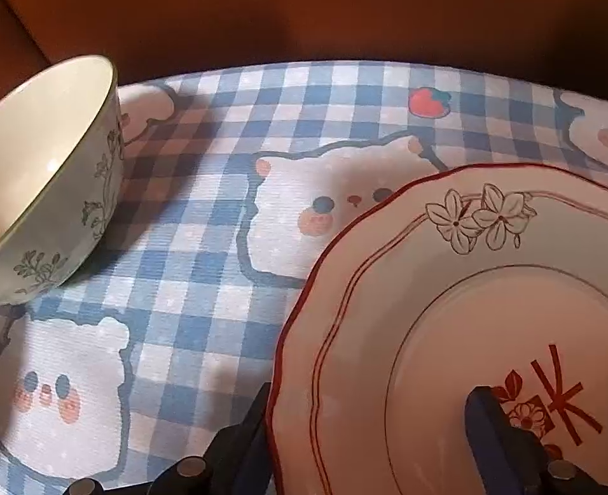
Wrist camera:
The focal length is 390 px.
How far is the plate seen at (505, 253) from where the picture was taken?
Around 0.131 meters.
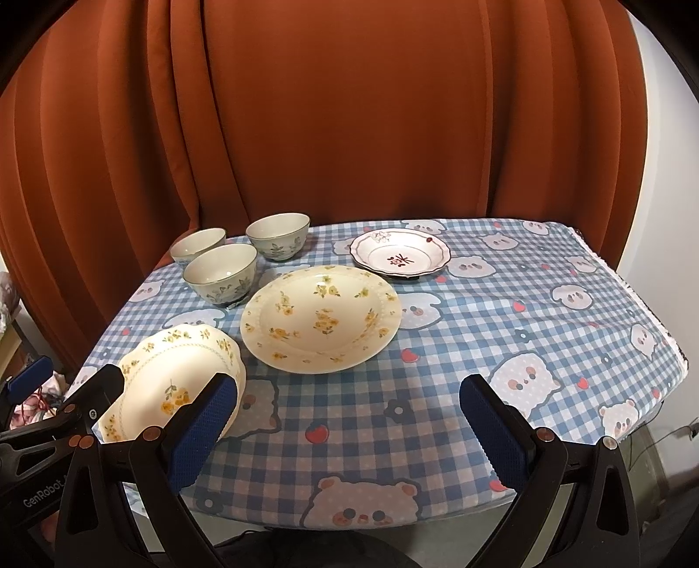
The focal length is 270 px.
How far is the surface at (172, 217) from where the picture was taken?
Around 0.618 meters.
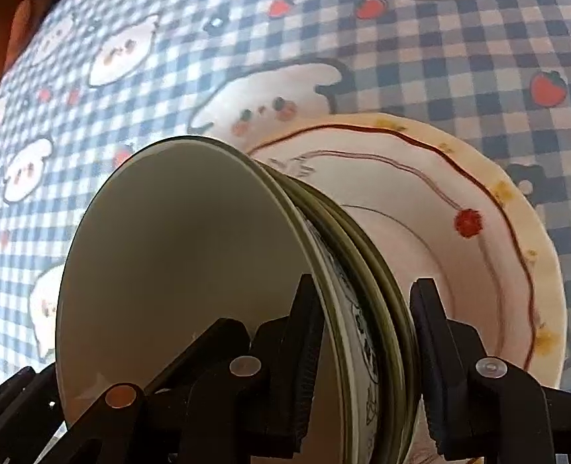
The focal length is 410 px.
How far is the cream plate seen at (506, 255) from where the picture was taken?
Around 0.145 meters.
